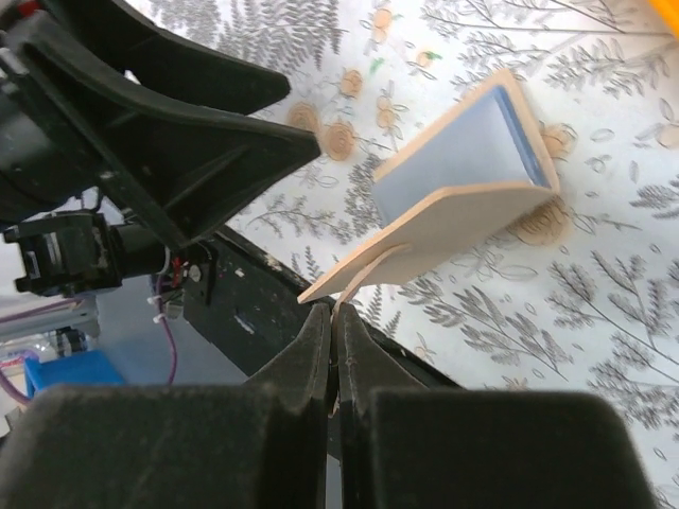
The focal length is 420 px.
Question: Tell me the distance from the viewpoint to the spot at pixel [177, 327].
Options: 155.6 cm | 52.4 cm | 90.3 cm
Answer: 52.4 cm

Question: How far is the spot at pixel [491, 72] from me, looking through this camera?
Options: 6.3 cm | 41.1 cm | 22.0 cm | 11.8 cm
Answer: 22.0 cm

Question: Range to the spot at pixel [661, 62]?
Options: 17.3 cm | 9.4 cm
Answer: 17.3 cm

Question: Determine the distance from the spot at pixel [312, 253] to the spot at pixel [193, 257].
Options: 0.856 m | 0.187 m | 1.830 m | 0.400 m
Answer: 0.187 m

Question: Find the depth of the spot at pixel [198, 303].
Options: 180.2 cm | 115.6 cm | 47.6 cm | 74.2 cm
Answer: 47.6 cm

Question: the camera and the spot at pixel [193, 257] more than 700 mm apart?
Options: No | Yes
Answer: No

